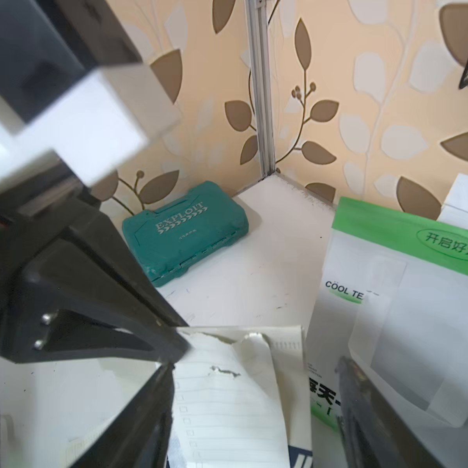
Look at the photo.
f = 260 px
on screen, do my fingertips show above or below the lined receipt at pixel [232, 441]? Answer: above
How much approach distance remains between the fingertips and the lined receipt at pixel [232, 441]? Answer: approximately 0.035 m
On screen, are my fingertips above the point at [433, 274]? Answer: no
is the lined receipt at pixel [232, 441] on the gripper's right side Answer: no
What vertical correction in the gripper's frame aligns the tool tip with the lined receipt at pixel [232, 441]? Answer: down: 0.108 m
